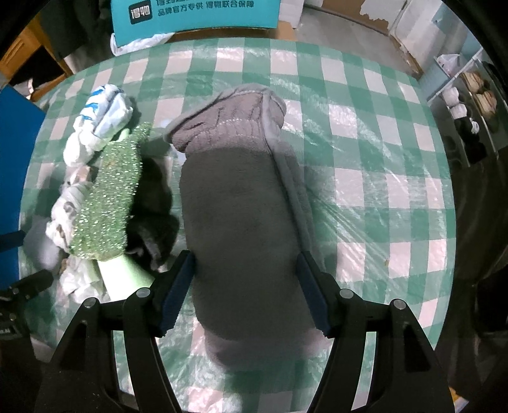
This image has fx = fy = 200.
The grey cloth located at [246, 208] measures 0.087 meters across.
